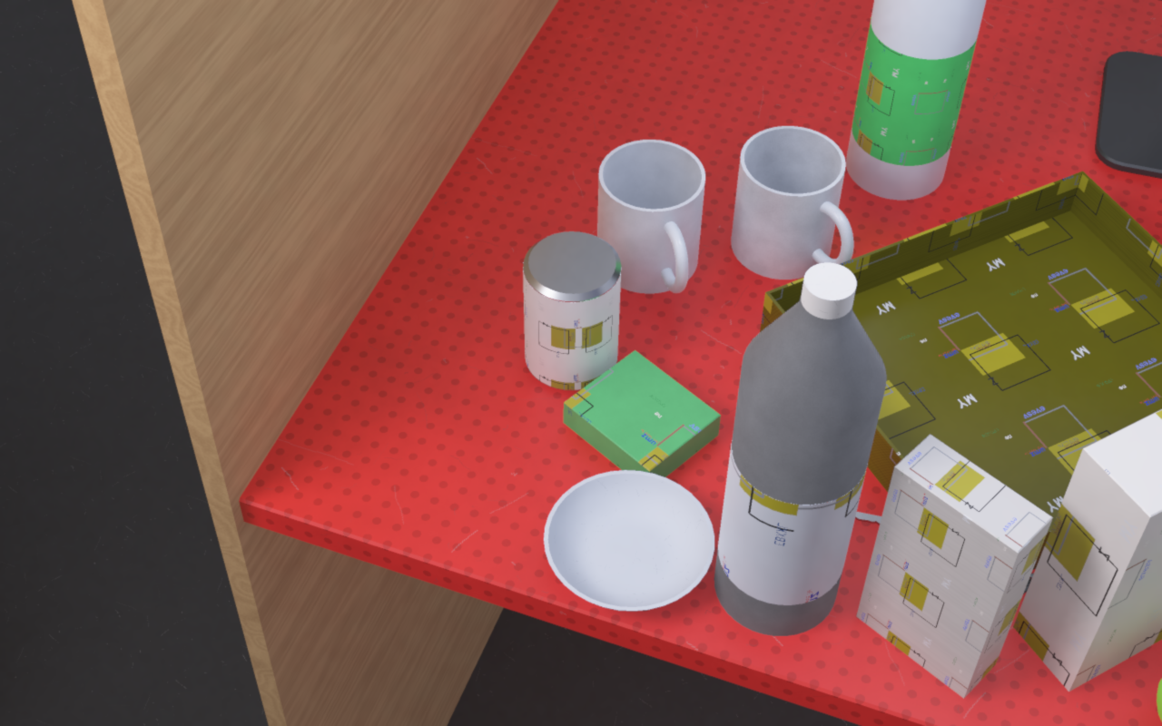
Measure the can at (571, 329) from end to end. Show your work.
True size: about 12.6 cm
Edge pixels: (571, 231), (571, 390)
Size in the image = 390 - 231 = 159 px
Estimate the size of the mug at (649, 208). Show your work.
True size: about 12.6 cm
Edge pixels: (642, 292), (655, 140)
Size in the image = sqrt((655 - 642)^2 + (292 - 140)^2) = 153 px
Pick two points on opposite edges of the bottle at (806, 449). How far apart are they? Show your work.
True size: about 8.5 cm
Edge pixels: (731, 440), (868, 458)
Size in the image = sqrt((868 - 731)^2 + (458 - 440)^2) = 138 px
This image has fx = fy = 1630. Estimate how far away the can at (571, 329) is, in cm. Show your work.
Distance from the camera = focal length * true size / size in the image = 1630 * 12.6 / 159 = 129.2 cm
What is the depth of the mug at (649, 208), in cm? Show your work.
Distance from the camera = focal length * true size / size in the image = 1630 * 12.6 / 153 = 134.2 cm
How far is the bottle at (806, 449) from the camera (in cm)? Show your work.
Distance from the camera = focal length * true size / size in the image = 1630 * 8.5 / 138 = 100.4 cm
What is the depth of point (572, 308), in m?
1.207
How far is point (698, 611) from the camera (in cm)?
115.0
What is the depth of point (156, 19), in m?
0.917
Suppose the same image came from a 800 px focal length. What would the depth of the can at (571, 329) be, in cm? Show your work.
Distance from the camera = focal length * true size / size in the image = 800 * 12.6 / 159 = 63.4 cm
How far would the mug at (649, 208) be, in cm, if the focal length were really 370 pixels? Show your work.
Distance from the camera = focal length * true size / size in the image = 370 * 12.6 / 153 = 30.5 cm
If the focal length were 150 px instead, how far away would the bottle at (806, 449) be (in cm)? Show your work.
Distance from the camera = focal length * true size / size in the image = 150 * 8.5 / 138 = 9.2 cm
